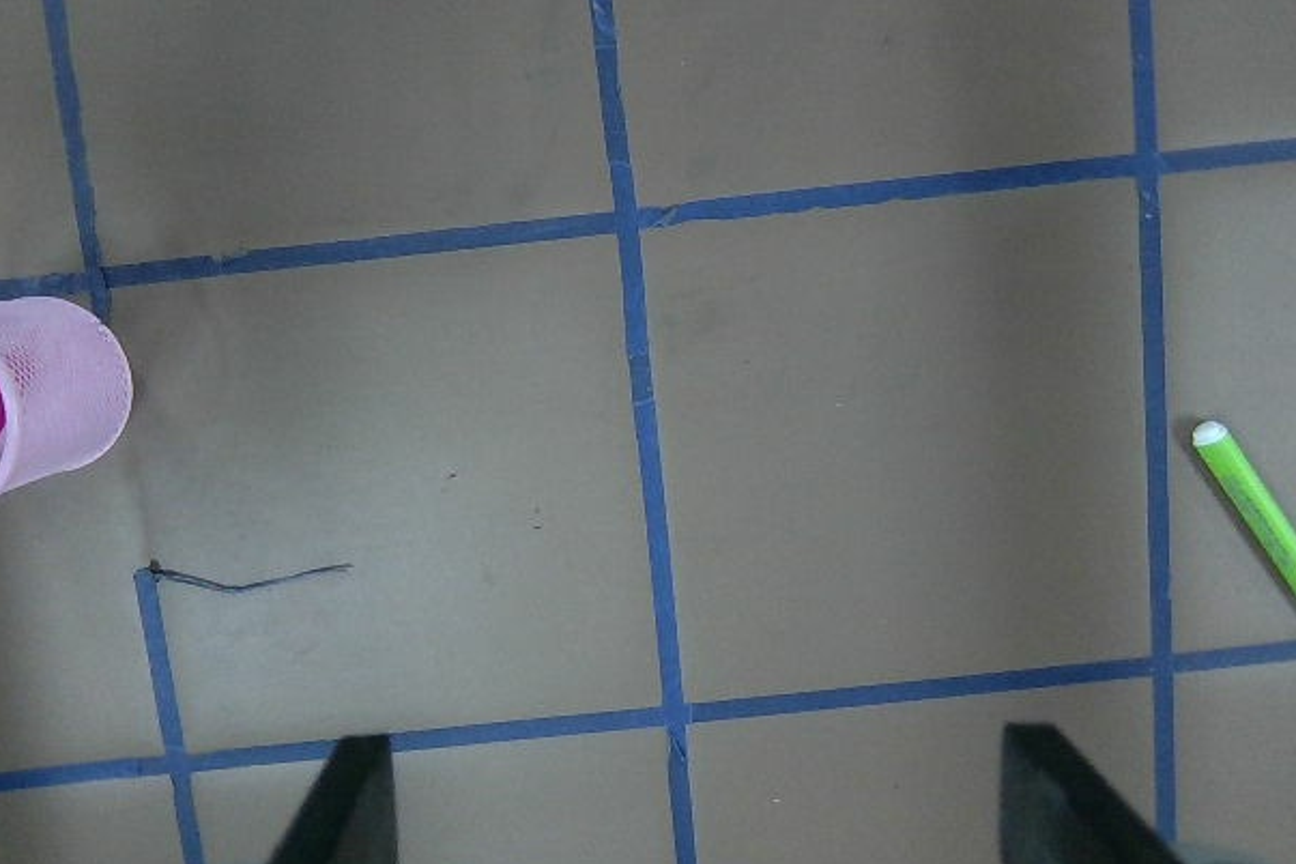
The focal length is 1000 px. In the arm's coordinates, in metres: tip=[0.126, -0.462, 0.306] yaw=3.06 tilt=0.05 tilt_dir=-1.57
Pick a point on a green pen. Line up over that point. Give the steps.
Green pen: at (1221, 452)
Going straight down, the gripper lands at: (647, 472)
Offset right in the image ~ 0.262 m
Offset up in the image ~ 0.005 m
Image right, in the arm's axes = (cos(yaw), sin(yaw)) = (cos(3.06), sin(3.06)) = (-0.997, 0.082)
Image up, in the arm's axes = (-sin(yaw), cos(yaw)) = (-0.082, -0.997)
Move = offset right * image right + offset up * image up = 0.262 * (-0.997, 0.082) + 0.005 * (-0.082, -0.997) = (-0.262, 0.016) m
Goal = tip + move = (0.126, -0.462) + (-0.262, 0.016) = (-0.136, -0.446) m
Length of the move = sqrt((-0.262)**2 + 0.016**2) = 0.262 m
Lined up before moving (within 0.02 m)? 0.262 >= 0.02, so no
